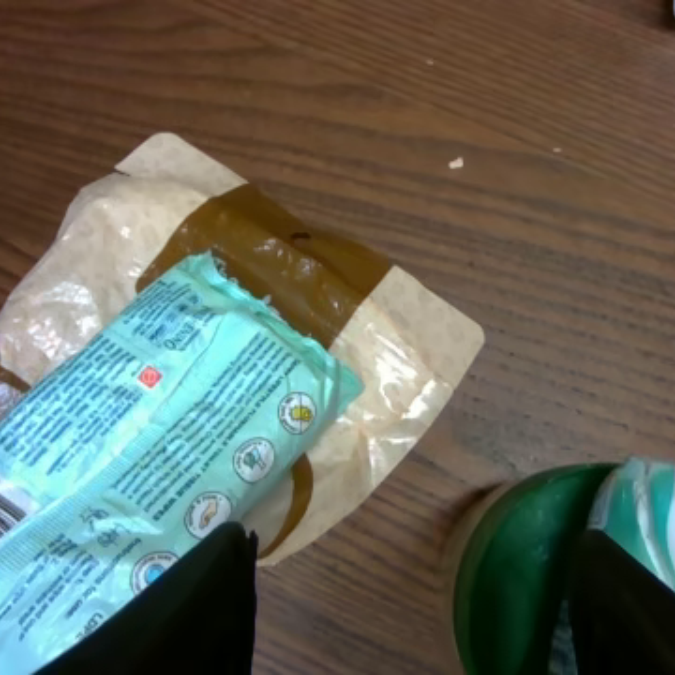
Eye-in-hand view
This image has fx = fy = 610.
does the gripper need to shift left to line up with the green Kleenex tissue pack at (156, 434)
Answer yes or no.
yes
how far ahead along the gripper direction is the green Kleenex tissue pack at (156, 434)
approx. 2.9 inches
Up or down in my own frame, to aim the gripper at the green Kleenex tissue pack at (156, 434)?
down
